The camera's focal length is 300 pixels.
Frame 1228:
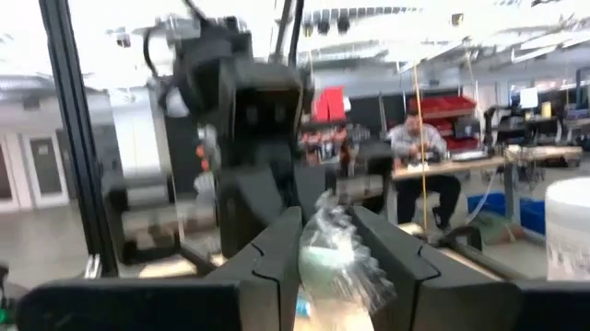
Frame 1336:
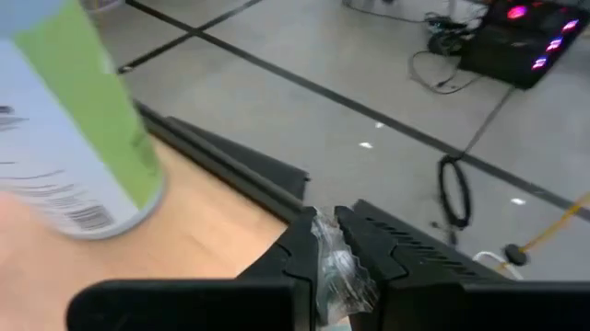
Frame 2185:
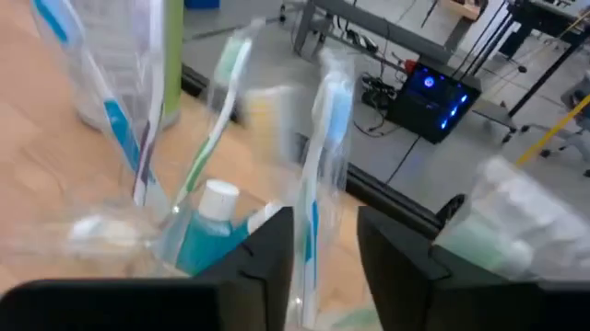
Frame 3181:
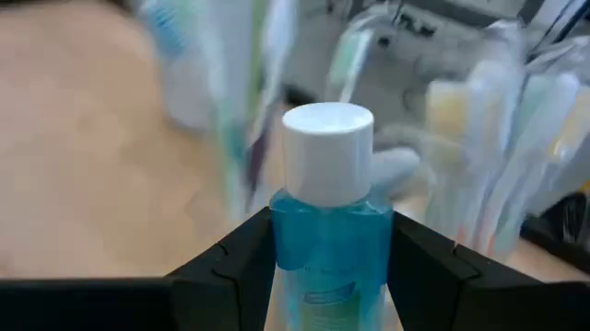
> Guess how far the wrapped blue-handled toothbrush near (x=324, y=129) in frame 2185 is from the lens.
Somewhere near 0.5 ft.
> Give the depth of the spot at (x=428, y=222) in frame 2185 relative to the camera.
The spot at (x=428, y=222) in frame 2185 sits about 1.1 ft away.
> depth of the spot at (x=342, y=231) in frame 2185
I'd estimate 1.0 ft.
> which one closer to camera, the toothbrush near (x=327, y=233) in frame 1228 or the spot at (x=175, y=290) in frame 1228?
The closer one is the spot at (x=175, y=290) in frame 1228.
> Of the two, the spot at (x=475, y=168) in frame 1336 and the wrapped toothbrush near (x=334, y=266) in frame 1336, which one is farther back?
The spot at (x=475, y=168) in frame 1336 is the farther one.
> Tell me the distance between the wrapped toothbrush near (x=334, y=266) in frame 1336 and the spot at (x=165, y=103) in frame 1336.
roughly 5.5 ft
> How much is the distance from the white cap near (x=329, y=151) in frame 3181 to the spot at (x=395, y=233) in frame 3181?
That's roughly 0.1 ft.
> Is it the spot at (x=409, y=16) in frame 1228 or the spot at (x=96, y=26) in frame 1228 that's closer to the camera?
The spot at (x=96, y=26) in frame 1228, it seems.
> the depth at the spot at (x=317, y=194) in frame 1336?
Looks like 4.2 ft.
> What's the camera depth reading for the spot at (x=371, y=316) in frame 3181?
The camera is 0.3 ft from the spot at (x=371, y=316) in frame 3181.
